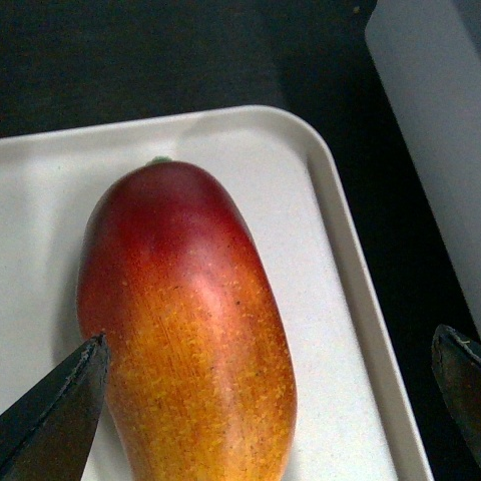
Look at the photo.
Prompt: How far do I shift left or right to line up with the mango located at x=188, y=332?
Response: 2.0 centimetres left

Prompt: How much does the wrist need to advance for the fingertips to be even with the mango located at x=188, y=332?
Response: Around 0.5 centimetres

